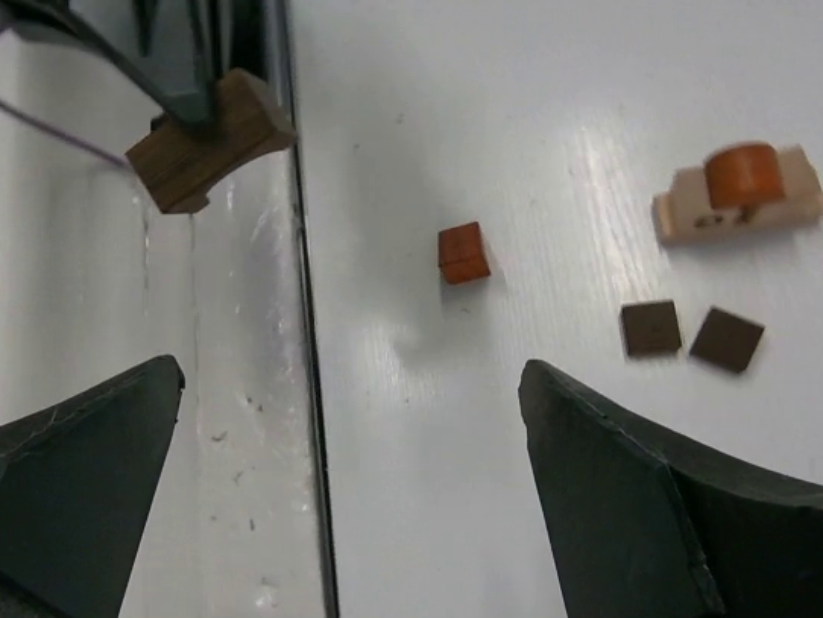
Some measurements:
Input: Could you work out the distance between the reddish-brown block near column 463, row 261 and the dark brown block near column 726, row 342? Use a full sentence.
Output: The distance separating the reddish-brown block near column 463, row 261 and the dark brown block near column 726, row 342 is roughly 161 millimeters.
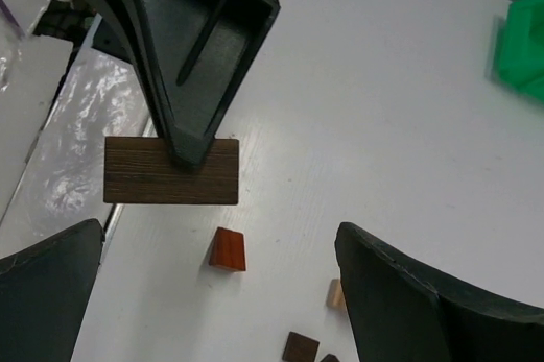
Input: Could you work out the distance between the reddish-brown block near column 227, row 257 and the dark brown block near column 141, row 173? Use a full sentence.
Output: The distance separating the reddish-brown block near column 227, row 257 and the dark brown block near column 141, row 173 is roughly 238 millimeters.
